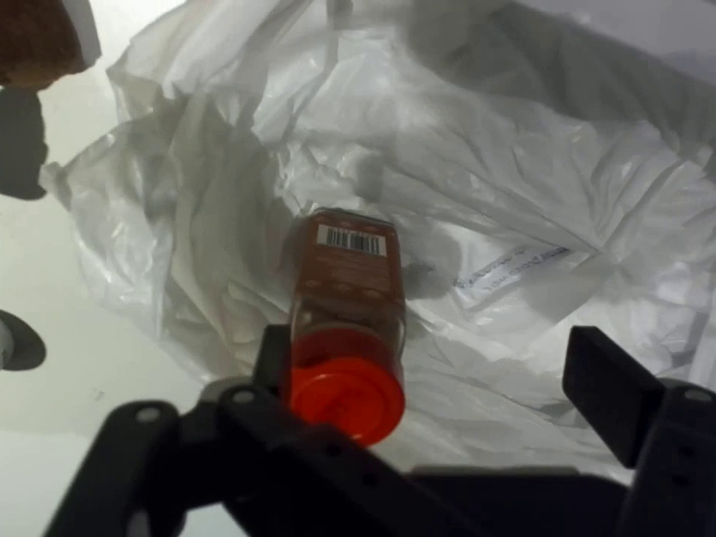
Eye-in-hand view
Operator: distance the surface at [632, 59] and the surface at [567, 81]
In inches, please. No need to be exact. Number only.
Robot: 1
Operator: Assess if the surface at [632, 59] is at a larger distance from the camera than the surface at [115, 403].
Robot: no
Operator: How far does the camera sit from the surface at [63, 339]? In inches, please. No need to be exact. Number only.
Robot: 12
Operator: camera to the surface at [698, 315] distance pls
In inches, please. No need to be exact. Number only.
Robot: 11
